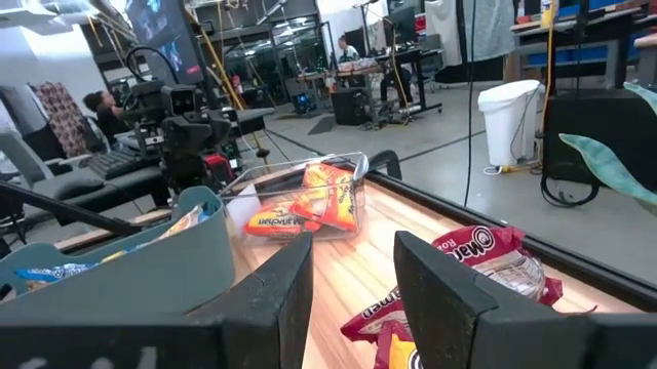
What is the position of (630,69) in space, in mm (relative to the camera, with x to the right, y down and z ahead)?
(2108, -814, 2290)

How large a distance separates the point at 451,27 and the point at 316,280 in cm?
456.2

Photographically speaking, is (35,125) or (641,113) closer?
(641,113)

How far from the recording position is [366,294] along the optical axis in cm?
40.3

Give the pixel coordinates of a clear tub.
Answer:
[354,165]

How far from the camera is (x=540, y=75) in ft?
10.52

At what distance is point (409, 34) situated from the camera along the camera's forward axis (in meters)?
4.15

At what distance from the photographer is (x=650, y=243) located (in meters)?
1.60

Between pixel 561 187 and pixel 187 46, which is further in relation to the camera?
pixel 561 187

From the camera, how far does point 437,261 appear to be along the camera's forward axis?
0.08 metres

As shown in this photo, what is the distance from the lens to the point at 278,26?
4.85 metres

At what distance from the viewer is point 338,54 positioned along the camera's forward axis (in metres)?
4.86

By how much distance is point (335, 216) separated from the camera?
1.755ft

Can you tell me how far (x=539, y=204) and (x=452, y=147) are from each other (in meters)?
1.26

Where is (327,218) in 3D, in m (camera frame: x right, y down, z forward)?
(0.001, 0.052, 0.538)

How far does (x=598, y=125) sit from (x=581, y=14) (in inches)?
25.51

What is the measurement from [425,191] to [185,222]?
410mm

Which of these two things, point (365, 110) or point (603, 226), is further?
point (365, 110)
